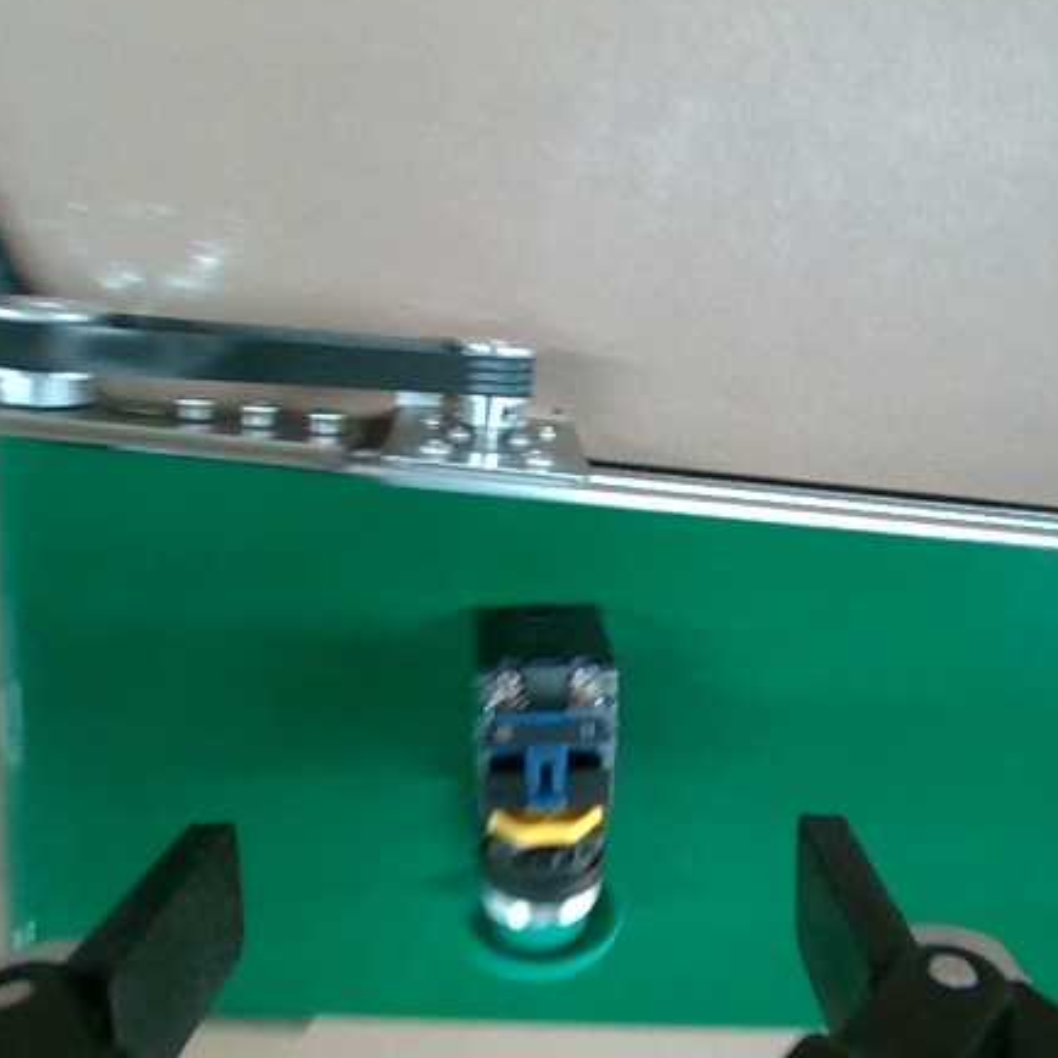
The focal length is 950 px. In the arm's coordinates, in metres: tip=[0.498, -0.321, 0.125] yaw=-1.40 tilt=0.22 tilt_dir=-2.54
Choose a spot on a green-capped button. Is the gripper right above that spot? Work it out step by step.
Green-capped button: at (547, 827)
Spot straight below the gripper: (517, 724)
Gap right in the picture ~ 0.006 m
Gap up in the picture ~ -0.025 m
Picture right, in the arm's axes = (cos(yaw), sin(yaw)) = (cos(-1.40), sin(-1.40)) = (0.170, -0.985)
Picture up, in the arm's axes = (-sin(yaw), cos(yaw)) = (0.985, 0.170)
Move = gap right * picture right + gap up * picture up = 0.006 * (0.170, -0.985) + (-0.025) * (0.985, 0.170) = (-0.024, -0.010) m
Target = tip + move = (0.498, -0.321) + (-0.024, -0.010) = (0.474, -0.331) m
Length of the move = sqrt((-0.024)**2 + (-0.010)**2) = 0.026 m
Lined up (within 0.02 m)? 0.026 >= 0.02, so no
